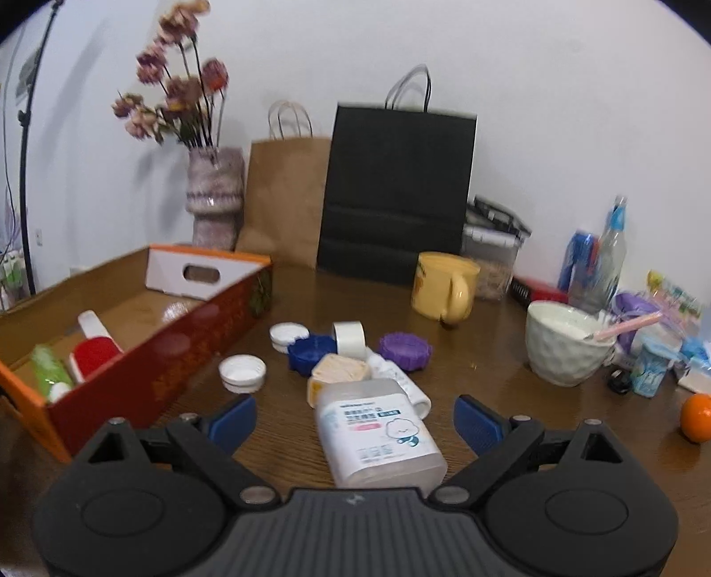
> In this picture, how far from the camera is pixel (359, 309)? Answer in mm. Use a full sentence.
Pixel (359, 309) sits 473 millimeters from the camera.
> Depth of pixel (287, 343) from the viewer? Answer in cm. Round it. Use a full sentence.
Pixel (287, 343) appears at a camera distance of 33 centimeters.
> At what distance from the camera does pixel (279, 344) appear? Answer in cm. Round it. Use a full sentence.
Looking through the camera, pixel (279, 344) is about 34 centimeters away.
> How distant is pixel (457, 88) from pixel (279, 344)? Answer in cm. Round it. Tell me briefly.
Straight-line distance, pixel (279, 344) to pixel (457, 88): 61 centimeters.
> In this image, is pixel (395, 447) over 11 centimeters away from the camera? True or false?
True
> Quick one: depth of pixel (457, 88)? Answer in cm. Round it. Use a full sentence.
Along the camera's viewing axis, pixel (457, 88) is 53 centimeters out.
